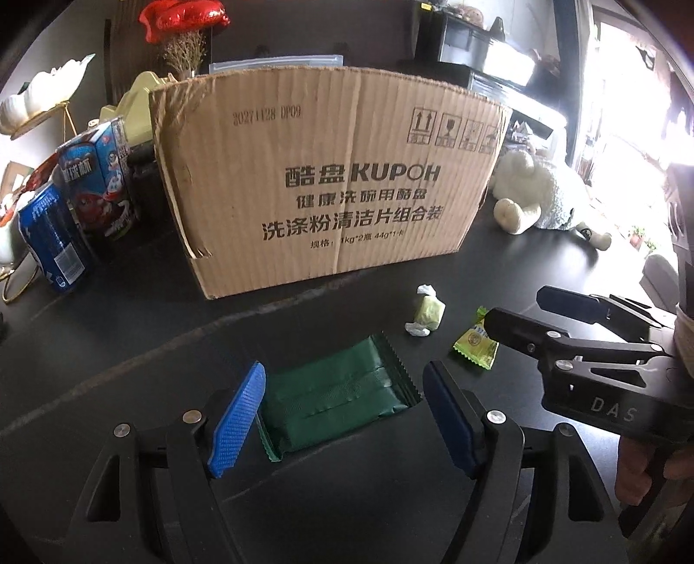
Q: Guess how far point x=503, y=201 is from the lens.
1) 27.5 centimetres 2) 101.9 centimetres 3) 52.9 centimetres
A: 1
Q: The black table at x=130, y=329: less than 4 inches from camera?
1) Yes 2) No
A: 2
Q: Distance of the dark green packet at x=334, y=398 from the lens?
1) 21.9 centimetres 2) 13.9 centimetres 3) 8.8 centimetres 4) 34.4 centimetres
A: 2
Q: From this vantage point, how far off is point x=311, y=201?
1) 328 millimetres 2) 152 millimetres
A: 2
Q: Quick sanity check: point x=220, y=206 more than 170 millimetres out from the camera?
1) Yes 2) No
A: 2
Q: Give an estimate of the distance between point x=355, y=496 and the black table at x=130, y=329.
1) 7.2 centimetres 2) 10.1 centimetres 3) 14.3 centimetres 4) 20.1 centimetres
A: 4
